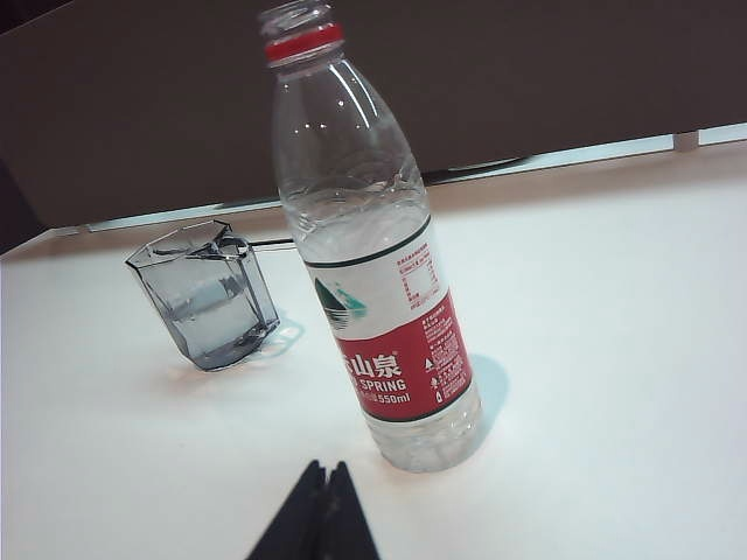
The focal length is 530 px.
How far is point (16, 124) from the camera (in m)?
0.926
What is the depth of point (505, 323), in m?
0.377
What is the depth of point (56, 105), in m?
0.859
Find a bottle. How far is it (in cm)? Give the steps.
Position in the image: (371, 250)
Endpoints: (301, 257), (429, 214)
Size in the image = sqrt((429 - 301)^2 + (257 - 214)^2) = 135 px
Actual size: about 6.1 cm
Distance from the camera = focal length * actual size / size in the image = 530 * 6.1 / 135 = 23.9 cm
